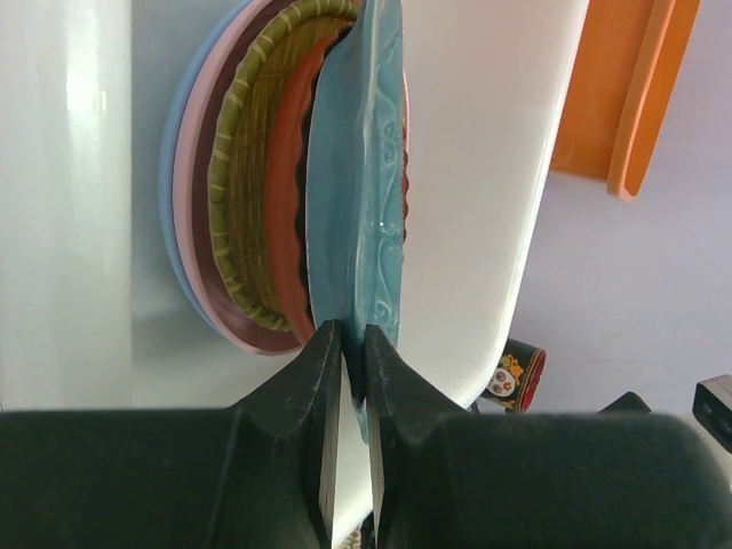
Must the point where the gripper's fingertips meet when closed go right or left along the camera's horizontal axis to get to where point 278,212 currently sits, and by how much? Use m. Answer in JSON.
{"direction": "left", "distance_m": 0.028}

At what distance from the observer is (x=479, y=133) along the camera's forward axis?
31.6cm

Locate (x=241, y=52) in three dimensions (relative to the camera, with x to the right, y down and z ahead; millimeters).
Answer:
(-44, -87, 172)

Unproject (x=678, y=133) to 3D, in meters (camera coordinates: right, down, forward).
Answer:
(0.458, -0.207, 0.631)

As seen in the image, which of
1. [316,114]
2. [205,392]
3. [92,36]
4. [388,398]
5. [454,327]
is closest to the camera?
[92,36]

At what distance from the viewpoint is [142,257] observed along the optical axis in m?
0.211

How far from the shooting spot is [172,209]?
0.190 m

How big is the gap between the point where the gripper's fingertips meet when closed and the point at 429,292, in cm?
20.8

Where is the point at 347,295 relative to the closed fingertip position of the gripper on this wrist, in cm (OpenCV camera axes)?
(-0.2, -1.3, -0.8)

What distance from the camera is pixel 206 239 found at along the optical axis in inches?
7.45

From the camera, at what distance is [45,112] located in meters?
0.061

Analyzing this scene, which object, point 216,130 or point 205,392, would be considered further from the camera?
point 205,392

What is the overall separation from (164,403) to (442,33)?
0.990 ft

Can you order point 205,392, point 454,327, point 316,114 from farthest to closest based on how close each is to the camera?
1. point 454,327
2. point 205,392
3. point 316,114

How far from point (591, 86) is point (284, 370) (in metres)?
0.318

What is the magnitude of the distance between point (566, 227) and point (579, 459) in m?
0.779

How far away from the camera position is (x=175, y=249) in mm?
196

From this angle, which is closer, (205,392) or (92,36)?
(92,36)

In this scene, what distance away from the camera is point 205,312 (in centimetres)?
20.8

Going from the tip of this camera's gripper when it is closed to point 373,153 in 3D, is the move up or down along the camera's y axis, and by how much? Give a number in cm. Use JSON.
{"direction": "up", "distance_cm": 5.6}

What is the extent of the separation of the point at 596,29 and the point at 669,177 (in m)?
0.451

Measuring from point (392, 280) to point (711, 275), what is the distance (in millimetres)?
697

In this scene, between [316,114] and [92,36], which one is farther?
[316,114]

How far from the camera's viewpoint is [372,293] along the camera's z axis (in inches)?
5.66

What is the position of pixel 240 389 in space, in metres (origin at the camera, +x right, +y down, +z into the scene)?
(-0.071, 0.068, 0.274)

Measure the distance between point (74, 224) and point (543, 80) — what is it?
29.7cm

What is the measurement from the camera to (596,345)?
74.0 cm
